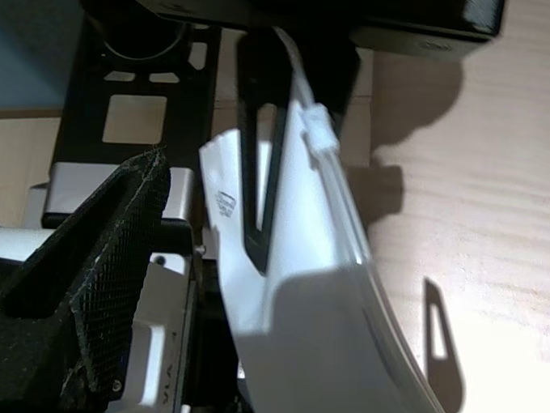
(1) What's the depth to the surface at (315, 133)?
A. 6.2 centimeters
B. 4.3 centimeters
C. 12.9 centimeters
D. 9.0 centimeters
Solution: C
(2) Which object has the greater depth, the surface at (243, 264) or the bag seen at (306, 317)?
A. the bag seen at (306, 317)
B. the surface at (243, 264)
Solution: B
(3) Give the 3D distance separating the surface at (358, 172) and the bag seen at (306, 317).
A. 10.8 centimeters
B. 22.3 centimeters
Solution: B
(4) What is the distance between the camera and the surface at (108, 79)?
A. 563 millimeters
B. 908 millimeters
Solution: A
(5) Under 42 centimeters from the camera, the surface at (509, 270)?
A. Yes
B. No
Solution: A
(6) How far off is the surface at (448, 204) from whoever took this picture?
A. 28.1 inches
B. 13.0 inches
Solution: B
